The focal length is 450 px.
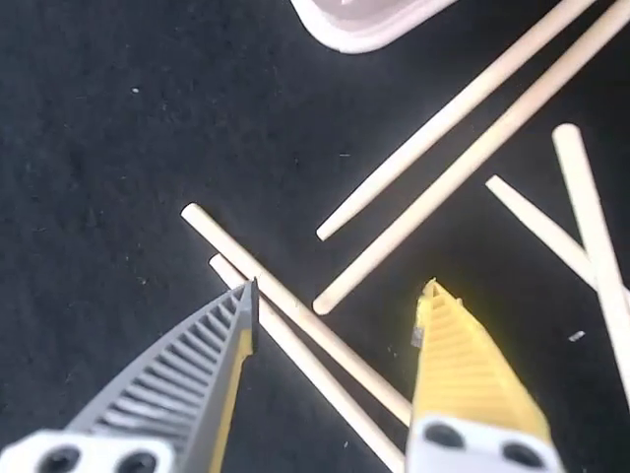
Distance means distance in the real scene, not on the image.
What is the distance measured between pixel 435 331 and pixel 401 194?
0.045 metres

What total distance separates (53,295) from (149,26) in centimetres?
10.6

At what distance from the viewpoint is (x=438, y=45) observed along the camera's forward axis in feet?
0.433

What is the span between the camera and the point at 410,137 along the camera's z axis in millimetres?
135

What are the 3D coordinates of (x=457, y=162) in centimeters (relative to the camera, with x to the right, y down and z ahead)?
(4.5, -2.0, 13.1)

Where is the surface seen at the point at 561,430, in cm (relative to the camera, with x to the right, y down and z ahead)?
(7.3, 5.6, 12.7)

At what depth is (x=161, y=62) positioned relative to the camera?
15.7 centimetres

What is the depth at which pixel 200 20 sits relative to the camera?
6.02 inches

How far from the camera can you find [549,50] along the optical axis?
0.124 meters

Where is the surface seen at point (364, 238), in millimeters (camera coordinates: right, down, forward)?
(19, 3, 139)

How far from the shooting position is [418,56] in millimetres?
134

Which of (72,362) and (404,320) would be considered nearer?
(404,320)

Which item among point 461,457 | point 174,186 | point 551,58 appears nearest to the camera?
point 461,457

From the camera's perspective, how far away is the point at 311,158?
0.471 feet

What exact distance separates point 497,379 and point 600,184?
6.8cm

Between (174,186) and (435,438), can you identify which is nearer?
(435,438)

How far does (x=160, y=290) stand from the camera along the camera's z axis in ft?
0.523

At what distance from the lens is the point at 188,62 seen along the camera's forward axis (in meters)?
0.154

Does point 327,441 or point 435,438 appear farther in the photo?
point 327,441

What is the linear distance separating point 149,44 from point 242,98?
1.63 inches

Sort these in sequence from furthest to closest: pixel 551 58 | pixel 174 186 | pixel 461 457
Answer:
pixel 174 186
pixel 551 58
pixel 461 457

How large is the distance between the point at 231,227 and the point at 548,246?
96 millimetres
